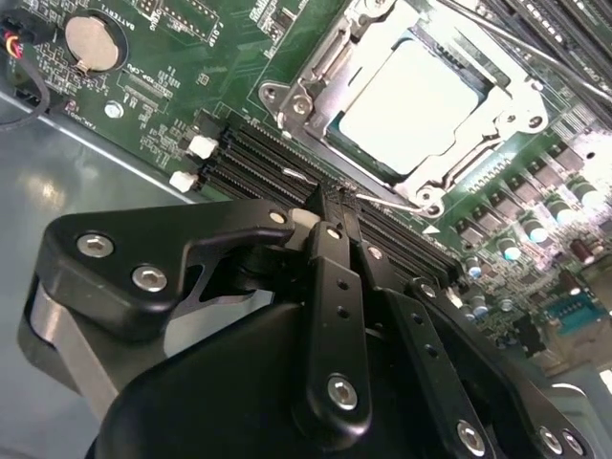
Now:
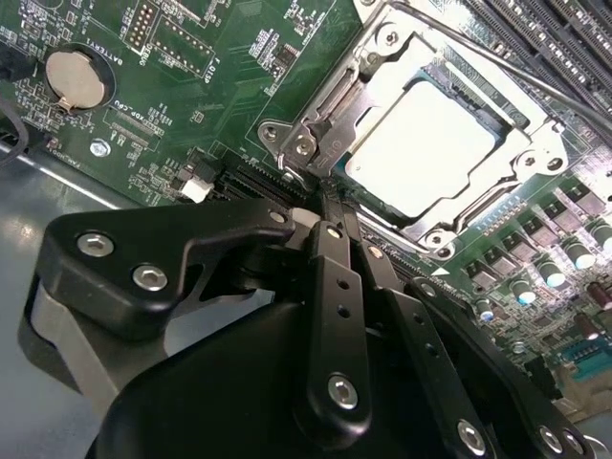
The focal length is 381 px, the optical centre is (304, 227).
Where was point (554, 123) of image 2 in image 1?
[533, 82]
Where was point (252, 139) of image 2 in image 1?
[254, 100]
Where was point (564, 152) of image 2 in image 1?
[544, 110]
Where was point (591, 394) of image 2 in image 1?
[573, 347]
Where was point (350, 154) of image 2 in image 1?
[343, 112]
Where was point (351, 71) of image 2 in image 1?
[342, 32]
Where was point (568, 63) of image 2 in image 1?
[545, 23]
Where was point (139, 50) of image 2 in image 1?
[149, 15]
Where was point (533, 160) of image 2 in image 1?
[514, 118]
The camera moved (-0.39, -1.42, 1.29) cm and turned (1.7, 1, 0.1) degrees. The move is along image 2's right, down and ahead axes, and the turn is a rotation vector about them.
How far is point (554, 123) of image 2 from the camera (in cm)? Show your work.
Same point in image 1: (533, 82)
Lens distortion: small
With the camera's turn undone = (533, 82) rotated by (-1.7, -1, -0.1) degrees = (521, 96)
Shift in x = 521 - 554 = -33 px
Pixels from centre = 521 - 304 = 217 px
Depth = (focal length * move right - pixels from centre * move ahead) / shift = (381 * (-0.39) - 217 * 1.29) / (-33) = (-148.59 - 279.93) / (-33) = -428.52 / (-33) = 13.0 cm
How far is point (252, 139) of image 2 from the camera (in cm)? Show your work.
Same point in image 1: (254, 100)
Lens distortion: small
With the camera's turn undone = (254, 100) rotated by (-1.7, -1, -0.1) degrees = (248, 112)
Shift in y = 112 - 139 = -27 px
Pixels from centre = 112 - 227 = -115 px
Depth = (focal length * move down - pixels from centre * move ahead) / shift = (381 * (-1.42) - (-115) * 1.29) / (-27) = (-541.02 - (-148.35)) / (-27) = -392.67 / (-27) = 14.5 cm
